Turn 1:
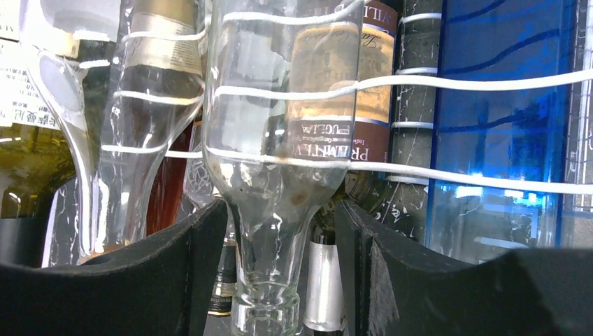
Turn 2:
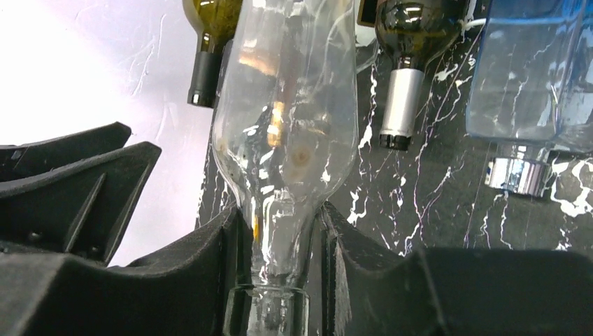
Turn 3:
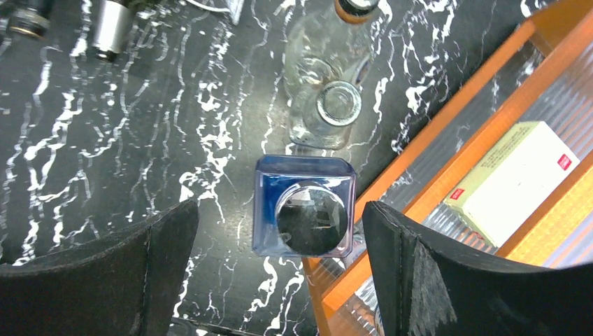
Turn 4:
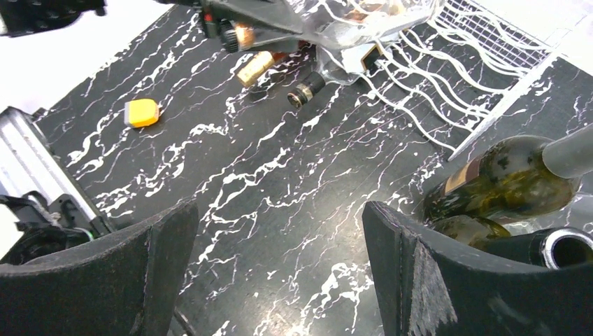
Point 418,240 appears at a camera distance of 9 centimeters.
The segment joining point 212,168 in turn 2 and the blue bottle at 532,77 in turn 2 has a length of 53 centimeters.
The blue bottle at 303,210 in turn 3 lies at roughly 15 centimeters from the camera.
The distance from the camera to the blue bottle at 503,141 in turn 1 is 20 centimeters.
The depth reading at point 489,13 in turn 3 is 46 centimeters.
